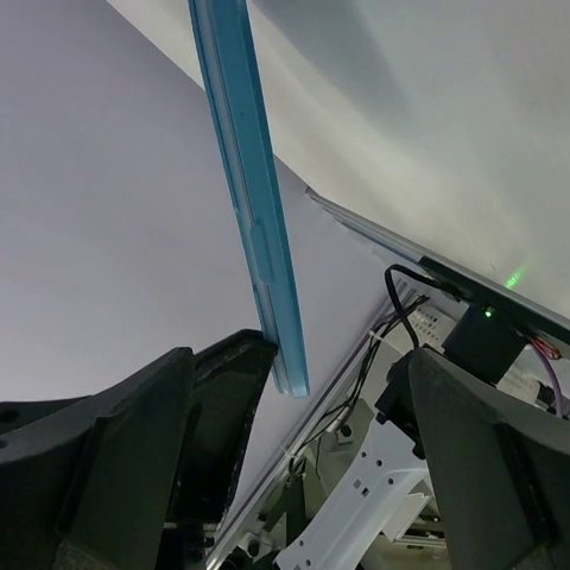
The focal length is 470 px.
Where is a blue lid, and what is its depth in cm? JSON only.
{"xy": [221, 20], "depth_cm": 12.6}
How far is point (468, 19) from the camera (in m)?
0.127
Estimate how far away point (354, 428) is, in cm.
87.8
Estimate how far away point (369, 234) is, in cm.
58.6
